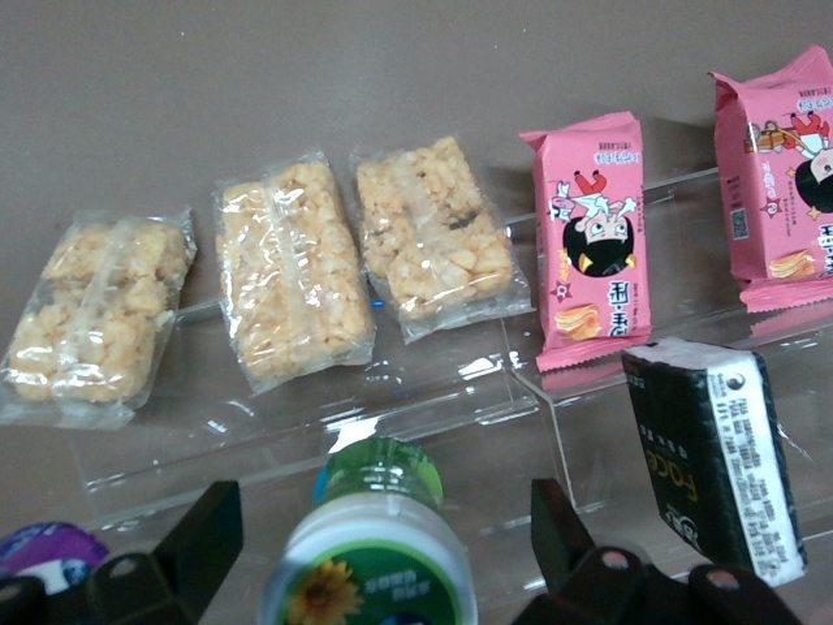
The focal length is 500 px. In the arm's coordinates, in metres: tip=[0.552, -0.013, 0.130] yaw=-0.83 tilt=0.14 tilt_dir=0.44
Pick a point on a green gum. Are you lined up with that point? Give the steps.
Green gum: at (370, 555)
Going straight down, the gripper lands at: (390, 485)
Error right in the picture ~ -0.004 m
Error up in the picture ~ -0.006 m
Picture right, in the arm's axes = (cos(yaw), sin(yaw)) = (cos(-0.83), sin(-0.83)) = (0.675, -0.738)
Picture up, in the arm's axes = (-sin(yaw), cos(yaw)) = (0.738, 0.675)
Move = error right * picture right + error up * picture up = -0.004 * (0.675, -0.738) + (-0.006) * (0.738, 0.675) = (-0.007, -0.001) m
Goal = tip + move = (0.552, -0.013) + (-0.007, -0.001) = (0.545, -0.014) m
Length of the move = sqrt((-0.007)**2 + (-0.001)**2) = 0.007 m
Lined up (within 0.02 m)? 0.007 < 0.02, so yes
